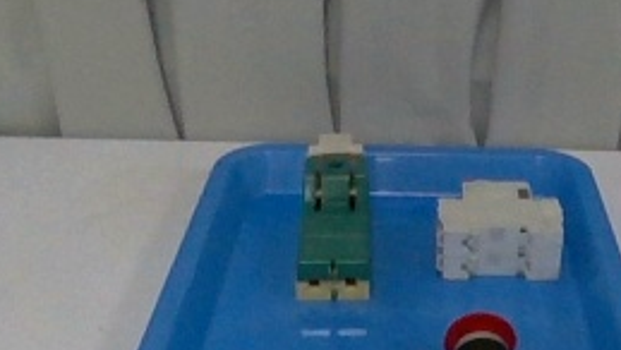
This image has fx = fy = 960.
**Question:** If the camera pans steadily, which direction, left or right, keeps the white terminal block at column 495, row 228 in view the longest?
**Answer:** Right

**Question:** Turning the image 90 degrees counterclockwise, in which half would the white terminal block at column 495, row 228 land, bottom or top?
**Answer:** Top

